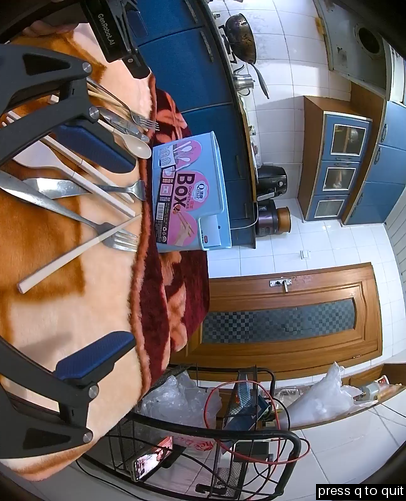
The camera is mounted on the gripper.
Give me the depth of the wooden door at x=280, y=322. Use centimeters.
Approximately 125.8 cm
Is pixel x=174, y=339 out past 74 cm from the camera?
No
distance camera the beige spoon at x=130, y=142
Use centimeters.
Approximately 20.7 cm
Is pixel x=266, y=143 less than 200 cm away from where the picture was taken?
Yes
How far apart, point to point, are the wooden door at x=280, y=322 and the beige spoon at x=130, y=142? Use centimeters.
Approximately 146.6 cm
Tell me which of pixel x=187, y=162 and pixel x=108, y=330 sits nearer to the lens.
Pixel x=108, y=330
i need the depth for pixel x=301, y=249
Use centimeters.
Approximately 149.2 cm
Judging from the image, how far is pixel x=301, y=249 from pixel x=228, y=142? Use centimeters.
Approximately 117.4 cm
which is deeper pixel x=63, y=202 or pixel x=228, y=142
Pixel x=228, y=142
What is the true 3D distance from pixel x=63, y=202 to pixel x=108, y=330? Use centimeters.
Approximately 12.4 cm
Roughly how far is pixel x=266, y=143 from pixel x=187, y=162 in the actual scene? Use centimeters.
Approximately 134.2 cm
